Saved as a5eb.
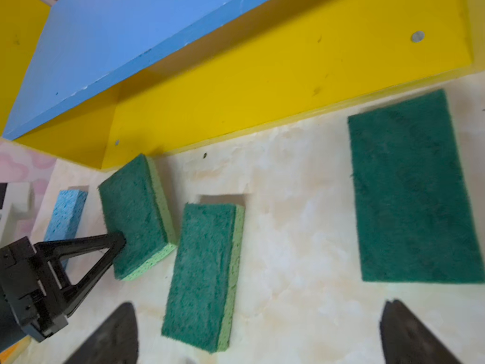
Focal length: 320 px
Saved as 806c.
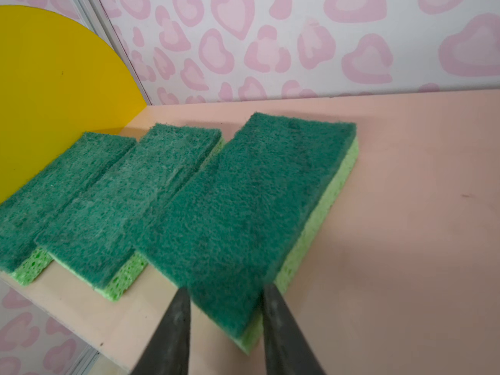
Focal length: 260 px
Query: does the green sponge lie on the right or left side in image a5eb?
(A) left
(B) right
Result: B
